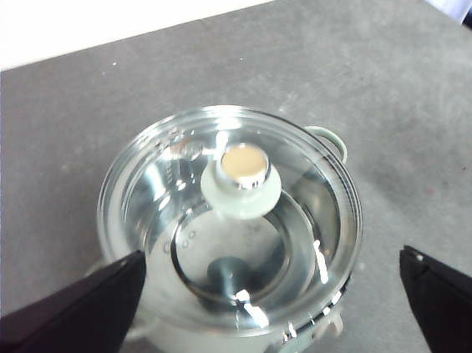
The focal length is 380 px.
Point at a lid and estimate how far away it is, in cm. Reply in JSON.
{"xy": [230, 225], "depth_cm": 47.7}
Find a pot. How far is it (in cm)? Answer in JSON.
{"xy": [243, 335], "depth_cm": 29.3}
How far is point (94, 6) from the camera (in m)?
0.619
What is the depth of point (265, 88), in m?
0.664
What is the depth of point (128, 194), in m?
0.352
